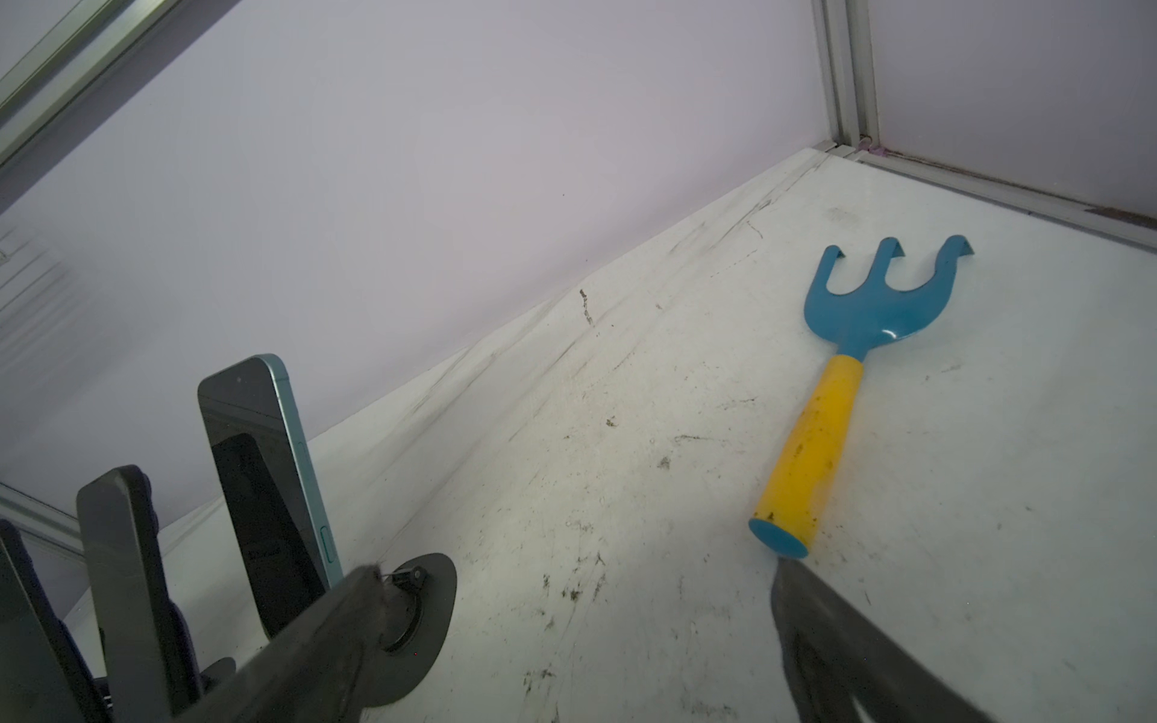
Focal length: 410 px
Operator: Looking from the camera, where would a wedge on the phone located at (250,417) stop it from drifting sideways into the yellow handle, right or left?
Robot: Right.
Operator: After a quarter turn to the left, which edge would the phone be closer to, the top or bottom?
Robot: Bottom.
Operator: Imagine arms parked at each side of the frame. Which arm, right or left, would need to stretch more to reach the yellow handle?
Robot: Left.
